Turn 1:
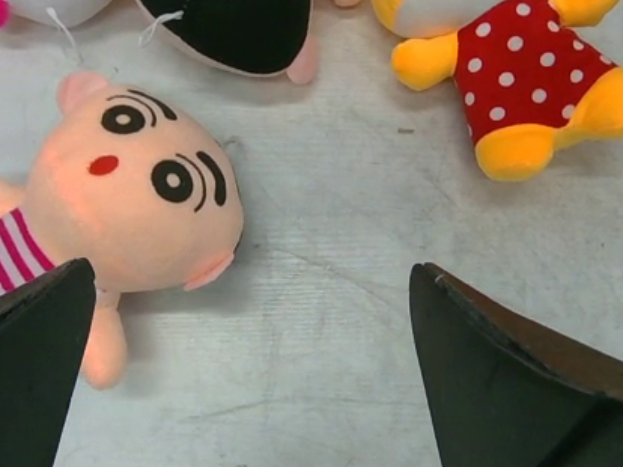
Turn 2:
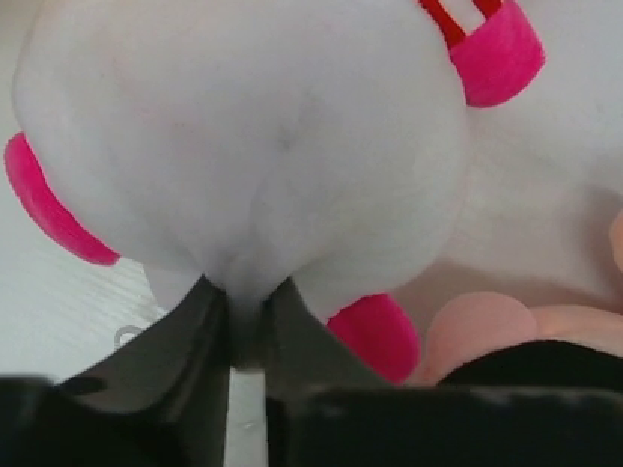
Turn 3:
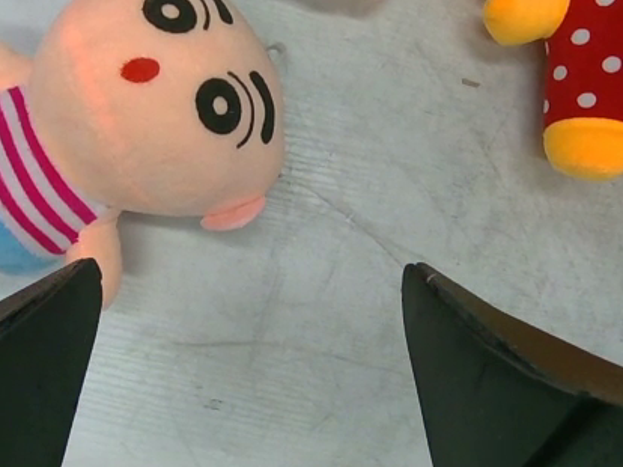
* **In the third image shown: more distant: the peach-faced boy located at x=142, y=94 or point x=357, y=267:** point x=357, y=267
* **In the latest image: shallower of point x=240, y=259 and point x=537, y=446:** point x=537, y=446
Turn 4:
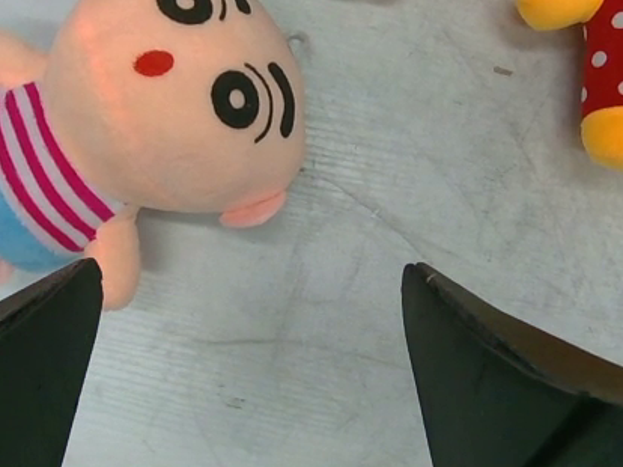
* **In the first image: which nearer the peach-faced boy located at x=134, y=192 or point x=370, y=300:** peach-faced boy located at x=134, y=192
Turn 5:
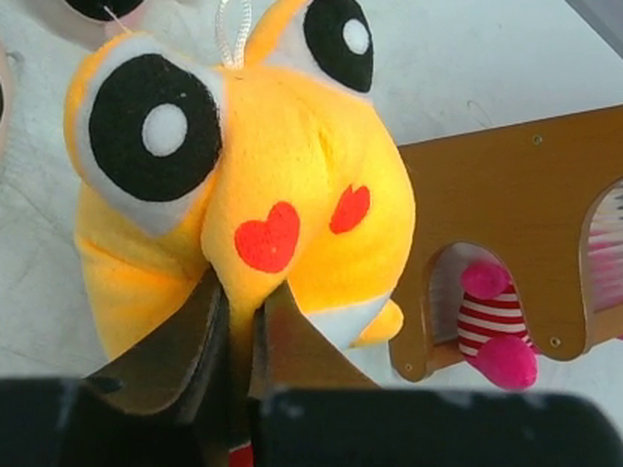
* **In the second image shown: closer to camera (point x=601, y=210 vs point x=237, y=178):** point x=237, y=178
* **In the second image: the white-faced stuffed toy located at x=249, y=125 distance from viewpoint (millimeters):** 115
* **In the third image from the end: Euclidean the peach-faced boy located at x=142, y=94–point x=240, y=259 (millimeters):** 128
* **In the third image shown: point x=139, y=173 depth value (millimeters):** 231
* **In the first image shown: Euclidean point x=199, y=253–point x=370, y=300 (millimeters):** 120
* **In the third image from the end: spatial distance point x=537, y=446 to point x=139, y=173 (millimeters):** 189
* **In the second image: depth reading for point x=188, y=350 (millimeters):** 89
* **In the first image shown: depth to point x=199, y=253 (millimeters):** 292
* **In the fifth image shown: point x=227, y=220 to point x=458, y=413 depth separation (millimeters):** 88
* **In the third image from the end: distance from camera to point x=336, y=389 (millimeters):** 335
